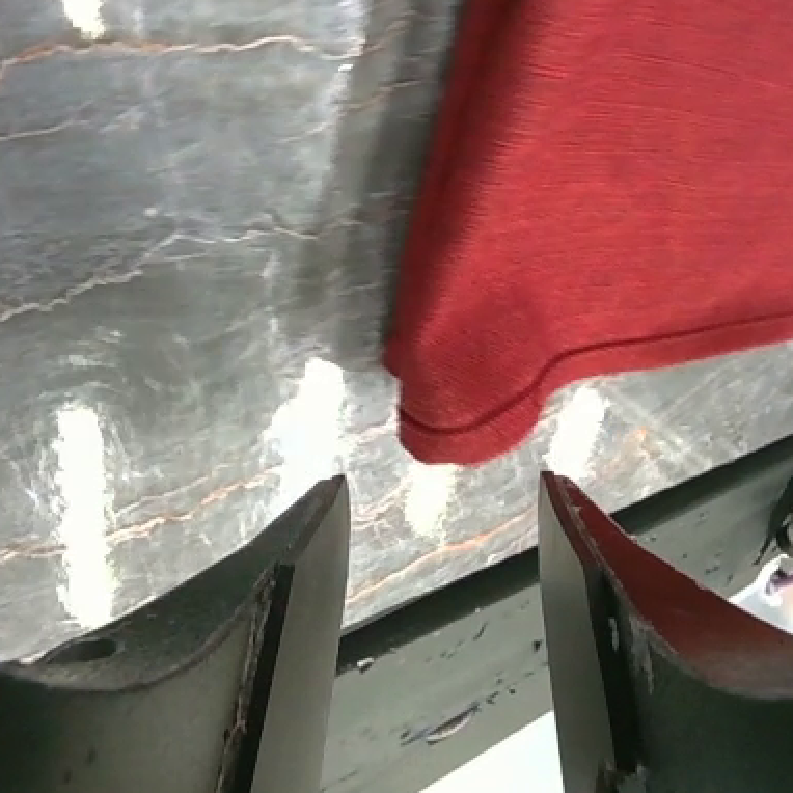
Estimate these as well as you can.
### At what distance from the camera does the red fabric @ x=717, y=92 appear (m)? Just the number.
0.19

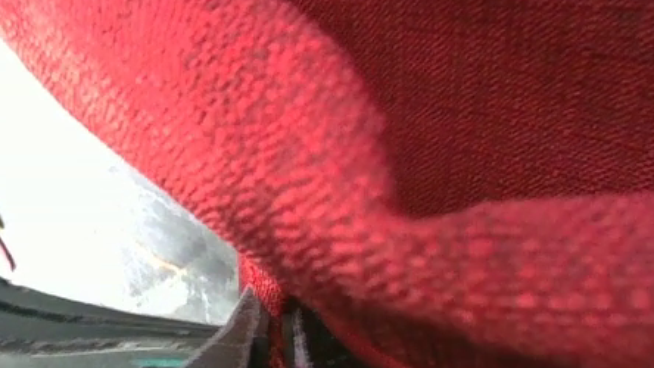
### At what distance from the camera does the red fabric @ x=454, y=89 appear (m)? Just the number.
0.13

